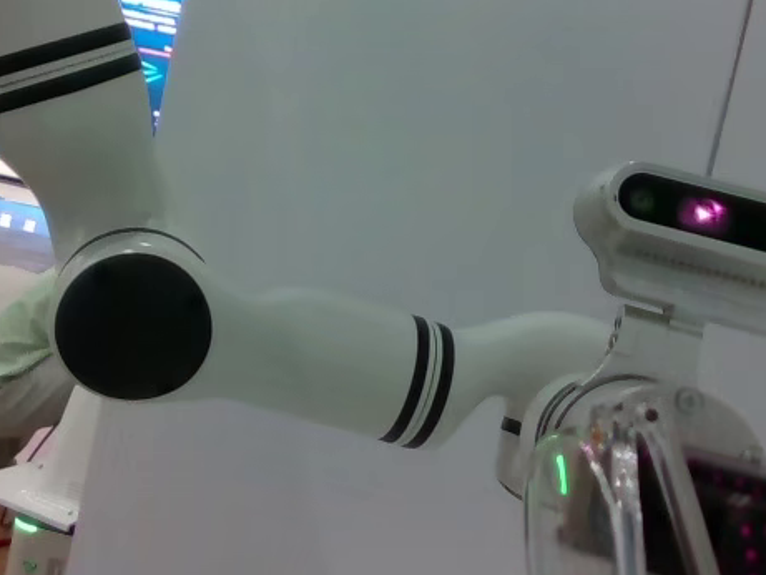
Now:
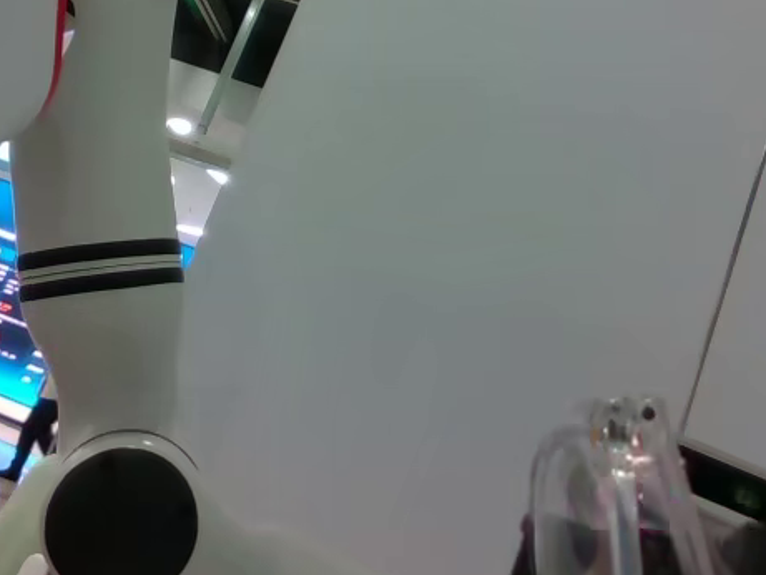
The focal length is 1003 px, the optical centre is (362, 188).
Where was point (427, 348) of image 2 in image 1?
[442, 79]
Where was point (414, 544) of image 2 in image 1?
[456, 273]
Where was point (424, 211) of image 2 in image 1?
out of view
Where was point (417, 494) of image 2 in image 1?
[453, 225]
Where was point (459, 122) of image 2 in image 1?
out of view
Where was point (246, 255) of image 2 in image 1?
[236, 12]
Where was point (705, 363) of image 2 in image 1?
[739, 43]
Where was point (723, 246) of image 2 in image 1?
out of view
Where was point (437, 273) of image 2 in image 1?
out of view
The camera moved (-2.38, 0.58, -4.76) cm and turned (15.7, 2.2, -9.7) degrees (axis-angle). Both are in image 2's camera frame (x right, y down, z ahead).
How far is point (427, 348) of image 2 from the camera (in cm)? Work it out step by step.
In image 1: (442, 79)
Lens distortion: small
Corrected for the turn = (442, 79) rotated by (-15.7, -2.2, 9.7) degrees = (398, 366)
Shift in x = 398 − 427 = -29 px
Pixels from centre = 398 − 362 = 36 px
Depth = (focal length × move right − pixels from centre × move ahead) / shift = (1003 × (-2.38) − 36 × (-4.76)) / (-29) = (-2387.14 − (-171.36)) / (-29) = -2215.78 / (-29) = 76.4 cm
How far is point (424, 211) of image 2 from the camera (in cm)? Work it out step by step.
In image 1: out of view, so can't triangulate
Depth ≈ 79.9 cm
